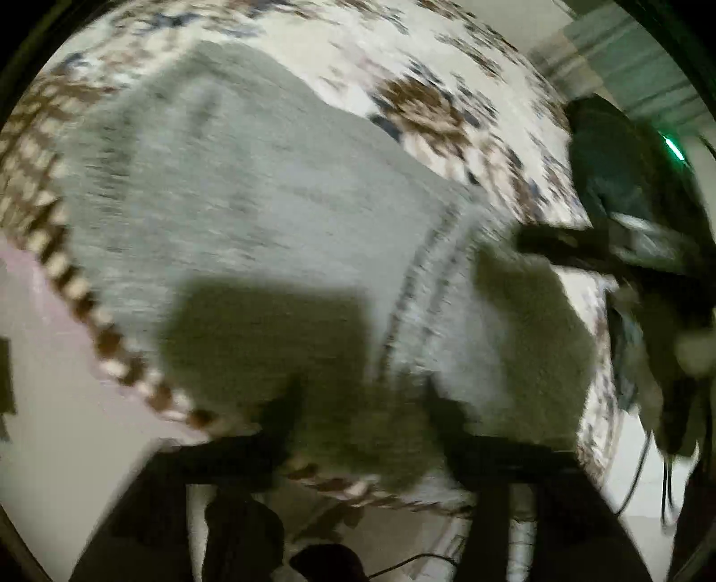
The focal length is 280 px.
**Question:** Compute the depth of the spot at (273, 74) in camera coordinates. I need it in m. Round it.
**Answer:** About 0.16 meters

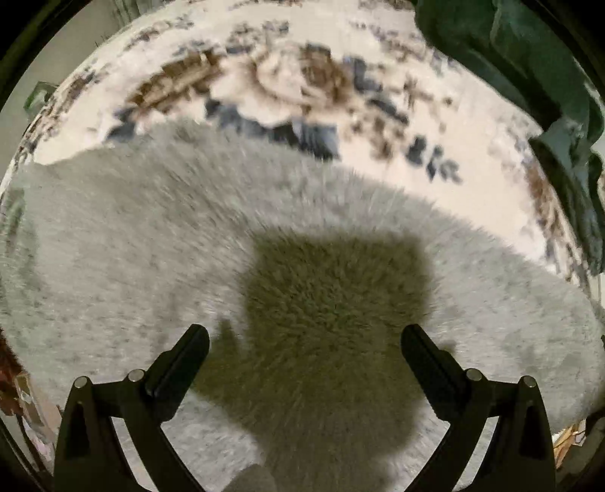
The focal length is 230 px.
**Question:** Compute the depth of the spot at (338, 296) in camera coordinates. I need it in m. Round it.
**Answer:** About 0.13 meters

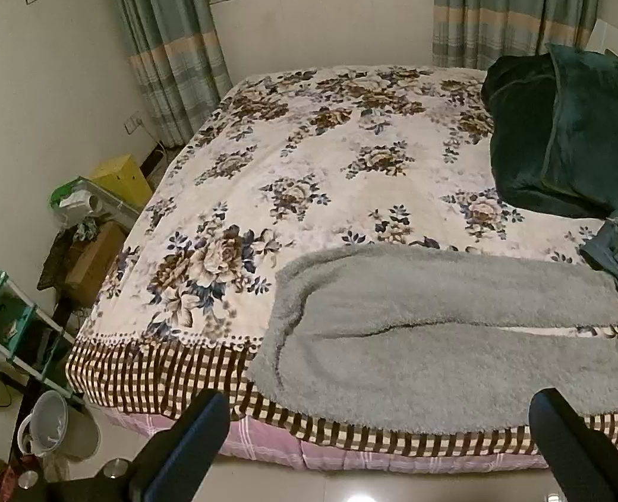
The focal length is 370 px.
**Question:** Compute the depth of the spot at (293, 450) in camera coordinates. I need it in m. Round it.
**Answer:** About 0.67 meters

